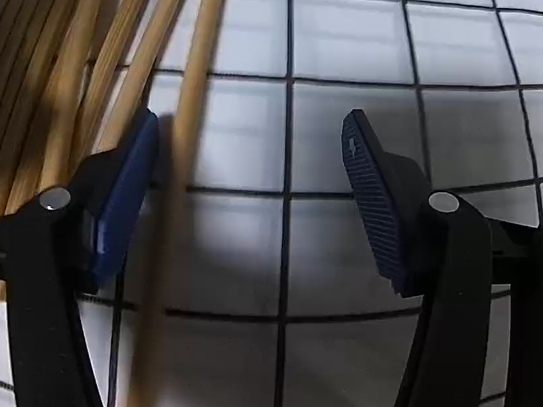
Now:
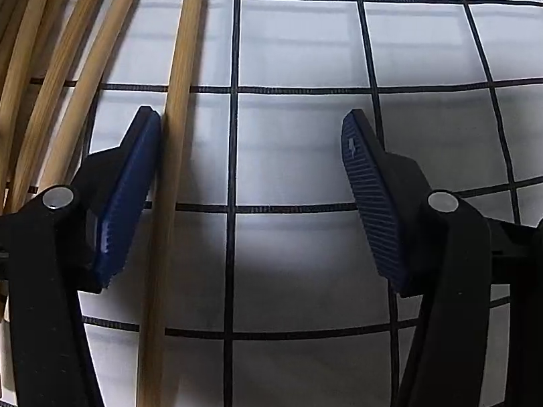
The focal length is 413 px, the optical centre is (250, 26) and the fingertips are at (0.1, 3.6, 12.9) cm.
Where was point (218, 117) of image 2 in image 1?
[274, 105]
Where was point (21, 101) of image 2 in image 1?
[76, 81]
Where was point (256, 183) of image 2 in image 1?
[309, 169]
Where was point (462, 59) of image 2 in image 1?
[494, 61]
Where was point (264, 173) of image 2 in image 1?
[318, 160]
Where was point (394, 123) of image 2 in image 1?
[433, 118]
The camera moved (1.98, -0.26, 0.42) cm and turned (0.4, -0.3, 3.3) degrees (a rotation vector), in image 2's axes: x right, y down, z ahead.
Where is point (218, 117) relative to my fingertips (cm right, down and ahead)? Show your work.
In image 1: (274, 105)
Lens distortion: small
With the camera's turn undone = (274, 105) rotated by (-0.4, 0.3, -3.3) degrees = (281, 106)
Parallax in x = 281 - 218 = 63 px
Pixels from centre = 281 - 250 = 31 px
Depth = (focal length * move right - pixels from centre * move ahead) / parallax = (413 * 1.98 - 31 * 0.42) / 63 = (817.74 - 13.02) / 63 = 804.72 / 63 = 12.8 cm
Right of the camera = (x - centre x) * depth / focal length = (218 - 250) * 12.8 / 413 = -1.0 cm
Down from the camera = (y - centre y) * depth / focal length = (117 - 26) * 12.8 / 413 = 2.8 cm
Offset = (right, down, depth) - fingertips = (-1.0, 2.8, 12.8) - (0.1, 3.6, 12.9) = (-1.1, -0.8, -0.1) cm
Is that point where the fingertips would close? yes
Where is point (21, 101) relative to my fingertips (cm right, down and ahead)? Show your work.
In image 1: (76, 81)
Lens distortion: too large to triangulate
Depth by eye ~ 12.6 cm
Right of the camera ~ -8.0 cm
Down from the camera ~ 2.6 cm
Offset = (right, down, depth) - fingertips = (-8.0, 2.6, 12.6) - (0.1, 3.6, 12.9) = (-8.1, -1.0, -0.3) cm
Is that point where the fingertips would close? no
